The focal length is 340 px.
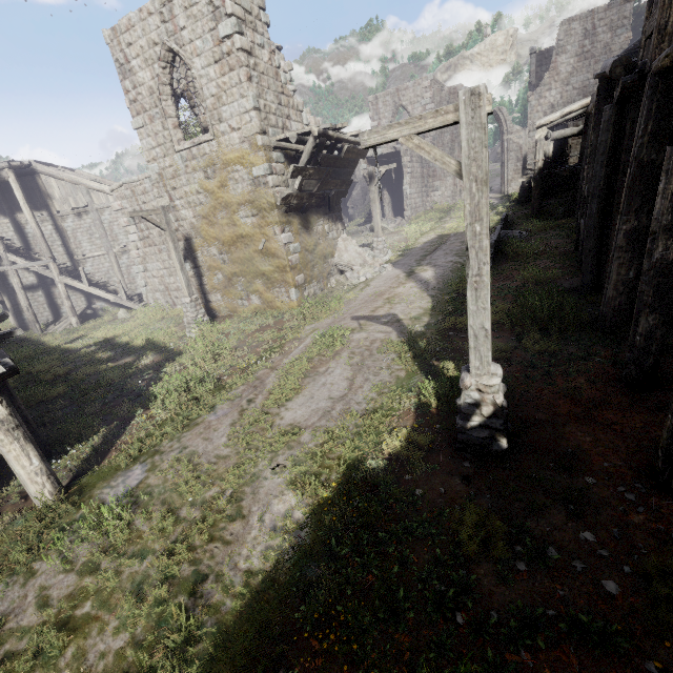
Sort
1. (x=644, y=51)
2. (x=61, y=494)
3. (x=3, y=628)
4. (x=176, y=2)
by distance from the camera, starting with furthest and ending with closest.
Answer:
(x=176, y=2), (x=644, y=51), (x=61, y=494), (x=3, y=628)

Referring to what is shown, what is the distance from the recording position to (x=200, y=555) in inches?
170

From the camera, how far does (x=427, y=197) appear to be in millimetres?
32281

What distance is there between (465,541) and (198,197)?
48.4 feet

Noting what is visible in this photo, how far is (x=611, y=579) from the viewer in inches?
132

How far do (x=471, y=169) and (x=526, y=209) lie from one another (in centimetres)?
2269

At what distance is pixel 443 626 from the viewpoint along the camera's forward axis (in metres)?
3.26

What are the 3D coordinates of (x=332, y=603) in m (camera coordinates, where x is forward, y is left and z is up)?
(3.65, 0.04, -2.89)

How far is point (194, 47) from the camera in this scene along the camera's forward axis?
1156 centimetres

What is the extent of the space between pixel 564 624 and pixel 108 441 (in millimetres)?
8993

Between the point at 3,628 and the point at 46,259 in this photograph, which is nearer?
the point at 3,628

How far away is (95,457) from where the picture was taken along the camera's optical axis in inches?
294

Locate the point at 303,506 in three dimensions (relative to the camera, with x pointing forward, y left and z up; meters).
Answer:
(4.81, 0.47, -2.43)

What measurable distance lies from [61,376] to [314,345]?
10.7 m

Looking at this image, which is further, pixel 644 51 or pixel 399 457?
pixel 644 51

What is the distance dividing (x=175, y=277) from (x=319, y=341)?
1219 cm

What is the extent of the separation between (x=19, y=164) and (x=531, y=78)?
126ft

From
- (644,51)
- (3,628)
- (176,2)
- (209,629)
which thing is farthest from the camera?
(176,2)

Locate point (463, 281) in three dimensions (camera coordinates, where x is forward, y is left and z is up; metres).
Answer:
(12.17, -4.58, 2.00)

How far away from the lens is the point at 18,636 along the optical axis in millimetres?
3840

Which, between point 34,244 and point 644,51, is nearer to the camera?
point 644,51

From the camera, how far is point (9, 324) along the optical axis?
84.8 ft

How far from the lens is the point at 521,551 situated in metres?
3.70
